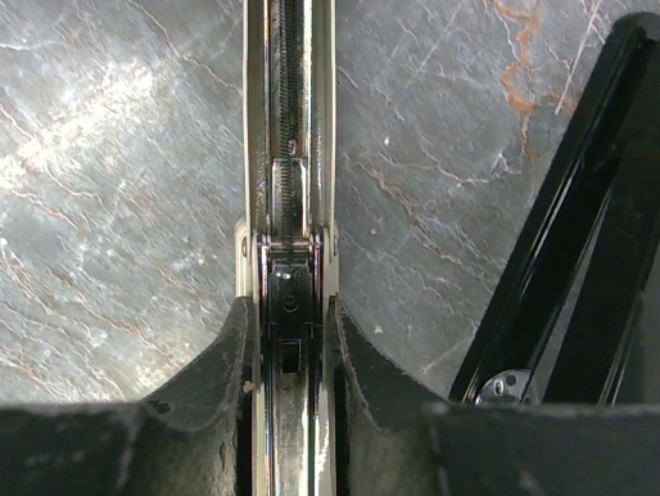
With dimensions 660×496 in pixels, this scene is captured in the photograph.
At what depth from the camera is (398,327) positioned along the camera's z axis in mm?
173

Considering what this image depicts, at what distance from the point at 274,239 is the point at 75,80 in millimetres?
77

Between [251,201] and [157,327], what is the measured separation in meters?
0.059

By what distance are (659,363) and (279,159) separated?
107mm

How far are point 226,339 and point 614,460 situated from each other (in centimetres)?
8.6

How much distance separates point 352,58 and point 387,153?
1.22 inches

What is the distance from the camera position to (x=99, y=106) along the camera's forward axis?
14.6 cm

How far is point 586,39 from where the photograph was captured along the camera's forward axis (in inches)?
6.49

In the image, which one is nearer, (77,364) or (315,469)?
(315,469)

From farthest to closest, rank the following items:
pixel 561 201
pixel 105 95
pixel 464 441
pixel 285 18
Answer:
pixel 561 201, pixel 105 95, pixel 285 18, pixel 464 441

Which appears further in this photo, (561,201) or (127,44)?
(561,201)

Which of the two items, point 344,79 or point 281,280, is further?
point 344,79

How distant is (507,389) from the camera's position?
172mm

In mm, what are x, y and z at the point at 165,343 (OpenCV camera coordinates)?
(-54, 31, 162)

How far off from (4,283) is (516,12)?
7.17 inches

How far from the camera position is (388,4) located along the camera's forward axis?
154mm

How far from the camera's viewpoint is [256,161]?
0.131 m

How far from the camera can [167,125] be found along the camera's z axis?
150mm

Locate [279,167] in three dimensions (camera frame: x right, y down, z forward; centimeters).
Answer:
(-1.3, -2.1, 13.2)

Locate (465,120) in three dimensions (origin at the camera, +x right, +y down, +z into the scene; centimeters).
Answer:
(4.3, -4.1, 16.4)

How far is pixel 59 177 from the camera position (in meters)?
0.148

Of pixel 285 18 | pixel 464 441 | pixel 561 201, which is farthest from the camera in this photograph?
pixel 561 201

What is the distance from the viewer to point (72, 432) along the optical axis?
0.106ft
